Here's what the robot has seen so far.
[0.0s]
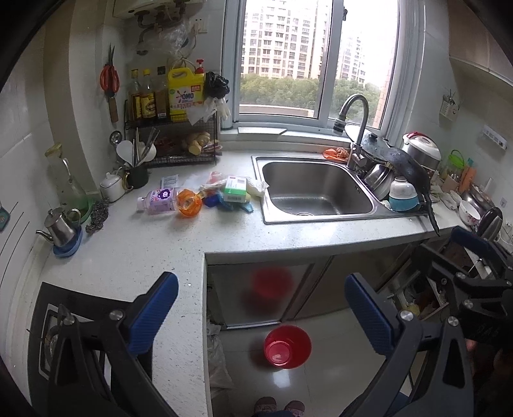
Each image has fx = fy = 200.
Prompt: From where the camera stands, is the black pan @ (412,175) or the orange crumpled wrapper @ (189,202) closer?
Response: orange crumpled wrapper

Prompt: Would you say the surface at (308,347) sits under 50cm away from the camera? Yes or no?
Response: No.

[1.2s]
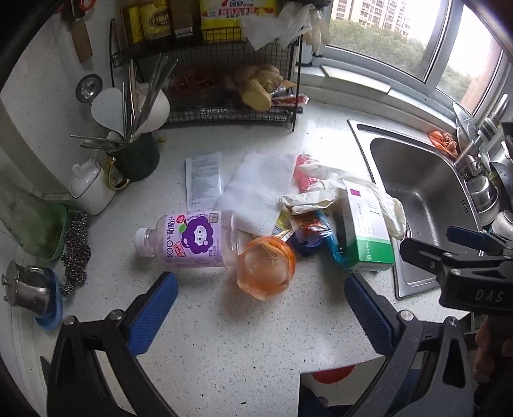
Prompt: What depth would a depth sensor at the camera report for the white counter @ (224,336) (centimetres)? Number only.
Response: 20.1

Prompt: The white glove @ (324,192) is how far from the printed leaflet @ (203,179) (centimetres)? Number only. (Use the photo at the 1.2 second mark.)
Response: 18.5

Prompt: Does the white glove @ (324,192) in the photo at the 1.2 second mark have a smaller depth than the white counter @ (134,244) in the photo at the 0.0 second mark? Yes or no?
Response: Yes.

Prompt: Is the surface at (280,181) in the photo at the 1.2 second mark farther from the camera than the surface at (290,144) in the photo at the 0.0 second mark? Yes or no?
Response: No.

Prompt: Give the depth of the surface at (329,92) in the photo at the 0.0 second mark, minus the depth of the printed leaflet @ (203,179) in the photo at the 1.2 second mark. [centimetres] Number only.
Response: 49.7

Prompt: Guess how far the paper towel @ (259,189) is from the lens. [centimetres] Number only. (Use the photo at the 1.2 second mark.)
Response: 28.6

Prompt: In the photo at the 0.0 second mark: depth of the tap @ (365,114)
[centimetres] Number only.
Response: 63.4

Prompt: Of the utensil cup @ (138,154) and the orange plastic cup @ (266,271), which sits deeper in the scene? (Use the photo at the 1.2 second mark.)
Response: utensil cup

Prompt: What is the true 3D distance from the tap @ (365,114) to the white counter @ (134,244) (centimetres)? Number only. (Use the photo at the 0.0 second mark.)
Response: 92.6

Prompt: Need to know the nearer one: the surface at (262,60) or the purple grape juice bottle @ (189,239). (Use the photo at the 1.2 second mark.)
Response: purple grape juice bottle @ (189,239)

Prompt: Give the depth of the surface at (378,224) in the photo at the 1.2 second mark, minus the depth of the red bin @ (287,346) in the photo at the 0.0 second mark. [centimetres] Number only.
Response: -64.1

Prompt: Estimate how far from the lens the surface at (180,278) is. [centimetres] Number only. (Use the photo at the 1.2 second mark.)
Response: 23.2

